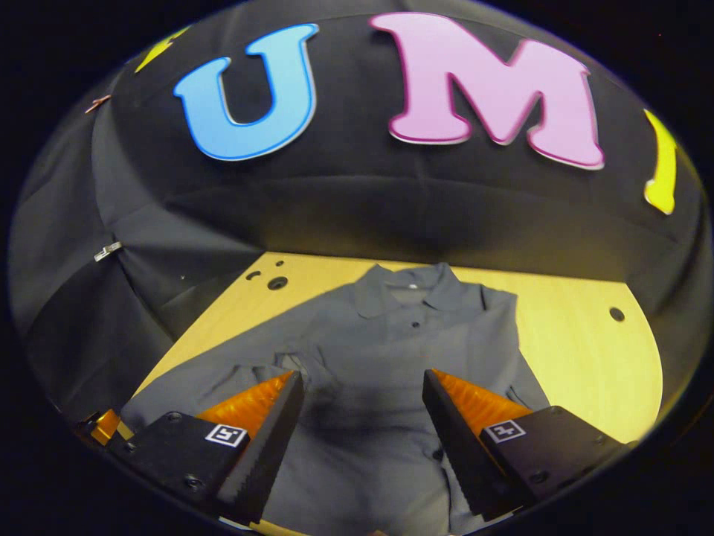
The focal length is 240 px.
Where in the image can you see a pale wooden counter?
[586,350]

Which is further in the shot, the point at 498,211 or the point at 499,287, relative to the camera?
the point at 499,287

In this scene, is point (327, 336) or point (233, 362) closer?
point (233, 362)

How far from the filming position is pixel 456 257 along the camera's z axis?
0.499m

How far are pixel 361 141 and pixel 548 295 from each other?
523 millimetres

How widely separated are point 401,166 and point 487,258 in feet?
0.985

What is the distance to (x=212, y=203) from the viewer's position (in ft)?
1.671

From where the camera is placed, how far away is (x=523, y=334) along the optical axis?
1.140ft

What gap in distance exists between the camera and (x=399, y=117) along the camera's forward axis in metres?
0.274

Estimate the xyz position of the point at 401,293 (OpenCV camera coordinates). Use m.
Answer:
(0.092, 0.059, 0.478)

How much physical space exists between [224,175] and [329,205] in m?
0.249

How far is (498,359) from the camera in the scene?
29.8 centimetres

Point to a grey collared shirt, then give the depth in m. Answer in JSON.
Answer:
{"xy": [399, 350], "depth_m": 0.363}

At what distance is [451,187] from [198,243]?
0.706 m

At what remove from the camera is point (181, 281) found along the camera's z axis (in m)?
0.705

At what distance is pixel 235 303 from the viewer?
520mm

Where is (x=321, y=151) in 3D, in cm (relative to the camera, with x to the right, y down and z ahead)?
(-5.9, -22.1, 35.2)

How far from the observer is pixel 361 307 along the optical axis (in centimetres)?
45.7

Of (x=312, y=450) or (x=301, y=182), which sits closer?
(x=312, y=450)
